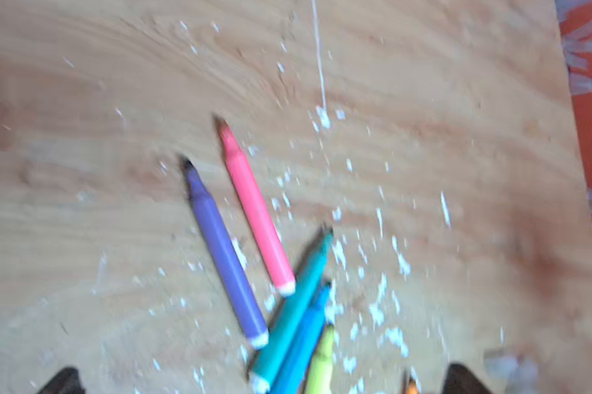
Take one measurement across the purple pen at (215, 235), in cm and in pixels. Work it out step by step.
Physical size ≈ 12.5 cm
Endpoints: (184, 160), (262, 346)
Size in the image = √((262 - 184)² + (346 - 160)²) = 202 px
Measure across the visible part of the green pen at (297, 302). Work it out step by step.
Physical size ≈ 11.9 cm
Endpoints: (254, 391), (332, 233)
Size in the image = √((332 - 254)² + (391 - 233)²) = 176 px
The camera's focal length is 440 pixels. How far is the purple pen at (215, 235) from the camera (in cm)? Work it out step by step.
Depth = focal length · physical size / size in the image = 440 · 12.5 / 202 = 27.2 cm
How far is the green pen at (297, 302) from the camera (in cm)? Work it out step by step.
Depth = focal length · physical size / size in the image = 440 · 11.9 / 176 = 29.8 cm
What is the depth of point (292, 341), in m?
0.305
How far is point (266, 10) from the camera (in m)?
0.370
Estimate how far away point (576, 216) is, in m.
0.619
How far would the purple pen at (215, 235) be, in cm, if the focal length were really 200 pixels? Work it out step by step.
Depth = focal length · physical size / size in the image = 200 · 12.5 / 202 = 12.4 cm
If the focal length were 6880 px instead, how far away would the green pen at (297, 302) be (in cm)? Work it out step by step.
Depth = focal length · physical size / size in the image = 6880 · 11.9 / 176 = 465.2 cm
